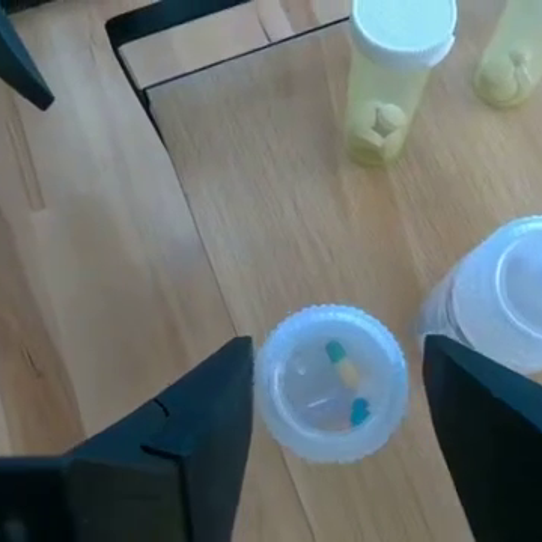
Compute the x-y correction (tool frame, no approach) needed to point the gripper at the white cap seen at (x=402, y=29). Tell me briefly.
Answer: Jog 15 mm right and 70 mm up.
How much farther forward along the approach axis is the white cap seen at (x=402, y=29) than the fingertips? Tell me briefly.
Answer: About 39 mm, forward only.
